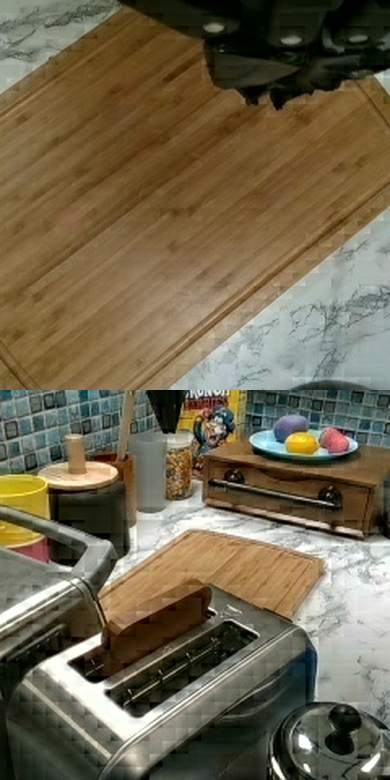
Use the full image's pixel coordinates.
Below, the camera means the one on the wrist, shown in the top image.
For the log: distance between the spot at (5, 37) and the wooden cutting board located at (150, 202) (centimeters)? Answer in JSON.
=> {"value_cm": 22.4}
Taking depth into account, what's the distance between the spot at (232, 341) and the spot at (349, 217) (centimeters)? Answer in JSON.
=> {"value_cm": 14.7}
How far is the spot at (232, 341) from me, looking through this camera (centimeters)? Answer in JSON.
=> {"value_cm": 42.3}
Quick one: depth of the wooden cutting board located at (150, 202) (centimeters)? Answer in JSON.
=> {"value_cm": 43.5}
